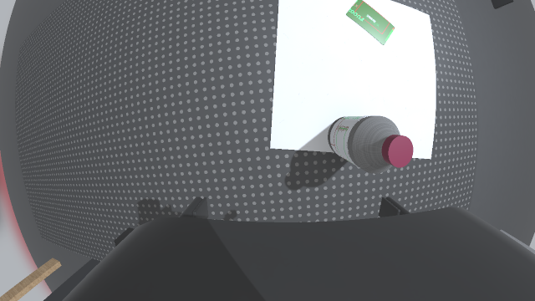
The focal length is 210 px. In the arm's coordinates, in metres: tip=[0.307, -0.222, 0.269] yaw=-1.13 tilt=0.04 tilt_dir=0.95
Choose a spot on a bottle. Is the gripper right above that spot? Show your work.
Bottle: pixel (369, 143)
Where the gripper would land: (282, 149)
Offset right in the image ≈ 0.083 m
Offset up in the image ≈ 0.027 m
Image right, in the arm's axes = (cos(yaw), sin(yaw)) = (cos(-1.13), sin(-1.13)) = (0.427, -0.904)
Image up, in the arm's axes = (-sin(yaw), cos(yaw)) = (0.904, 0.427)
Move = offset right × image right + offset up × image up = 0.083 × (0.427, -0.904) + 0.027 × (0.904, 0.427) = (0.060, -0.064) m
Goal = tip + move = (0.307, -0.222) + (0.060, -0.064) = (0.367, -0.286) m
Length of the move = √(0.060² + (-0.064)²) = 0.088 m
Lined up (within 0.02 m)? 0.088 ≥ 0.02, so no
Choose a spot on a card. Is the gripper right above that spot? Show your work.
Card: pixel (370, 21)
Where the gripper would land: (282, 149)
Offset right in the image ≈ 0.154 m
Offset up in the image ≈ 0.233 m
Image right, in the arm's axes = (cos(yaw), sin(yaw)) = (cos(-1.13), sin(-1.13)) = (0.427, -0.904)
Image up, in the arm's axes = (-sin(yaw), cos(yaw)) = (0.904, 0.427)
Move = offset right × image right + offset up × image up = 0.154 × (0.427, -0.904) + 0.233 × (0.904, 0.427) = (0.276, -0.040) m
Goal = tip + move = (0.307, -0.222) + (0.276, -0.040) = (0.583, -0.262) m
Length of the move = √(0.276² + (-0.040)²) = 0.279 m
Lined up (within 0.02 m)? 0.279 ≥ 0.02, so no
